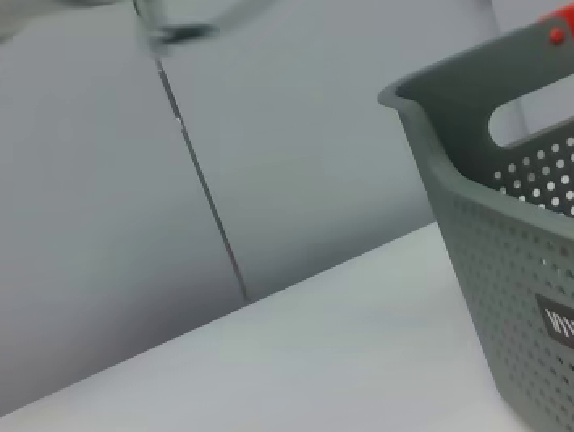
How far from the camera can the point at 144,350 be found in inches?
37.26

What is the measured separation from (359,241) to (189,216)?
0.169m

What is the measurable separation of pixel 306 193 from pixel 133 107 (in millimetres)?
185

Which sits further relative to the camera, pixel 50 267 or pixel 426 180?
pixel 50 267

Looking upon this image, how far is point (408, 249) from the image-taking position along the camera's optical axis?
871mm

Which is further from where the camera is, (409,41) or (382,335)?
(409,41)

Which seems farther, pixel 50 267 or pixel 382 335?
pixel 50 267

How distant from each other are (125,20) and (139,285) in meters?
0.252

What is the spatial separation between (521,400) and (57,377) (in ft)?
1.725

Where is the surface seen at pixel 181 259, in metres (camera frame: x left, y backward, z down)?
(0.100, -0.932, 0.042)

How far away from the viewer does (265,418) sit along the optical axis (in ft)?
2.221

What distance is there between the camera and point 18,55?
0.847m

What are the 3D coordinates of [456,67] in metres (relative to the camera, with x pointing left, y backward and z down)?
(-0.099, -0.576, -0.087)

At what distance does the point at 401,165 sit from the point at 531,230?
20.98 inches

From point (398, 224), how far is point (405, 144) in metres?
0.079

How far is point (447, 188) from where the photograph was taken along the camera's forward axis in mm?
481

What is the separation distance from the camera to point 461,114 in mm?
582

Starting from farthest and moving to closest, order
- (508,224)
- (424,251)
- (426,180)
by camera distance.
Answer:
(424,251) > (426,180) > (508,224)

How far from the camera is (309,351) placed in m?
0.750

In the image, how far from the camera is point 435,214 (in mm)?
538

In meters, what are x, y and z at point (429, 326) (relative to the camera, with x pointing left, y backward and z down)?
(-0.103, -0.725, 0.080)

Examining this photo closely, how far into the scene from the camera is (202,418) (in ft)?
2.322

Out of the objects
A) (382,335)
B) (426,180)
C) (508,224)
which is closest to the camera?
(508,224)
